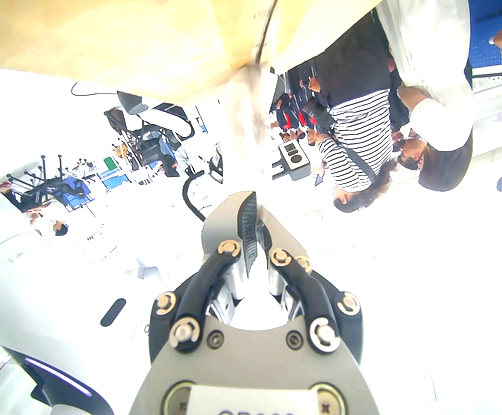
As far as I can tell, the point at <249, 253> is 12 cm from the camera.
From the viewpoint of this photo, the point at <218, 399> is 5 cm away.
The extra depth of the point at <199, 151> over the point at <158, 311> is 176 cm.
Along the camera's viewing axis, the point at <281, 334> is 6 cm out.
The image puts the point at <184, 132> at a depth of 181 cm.
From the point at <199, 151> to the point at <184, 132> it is 24 cm.
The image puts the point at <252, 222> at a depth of 12 cm.
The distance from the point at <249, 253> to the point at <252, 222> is 2 cm.
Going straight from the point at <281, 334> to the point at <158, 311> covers 5 cm.
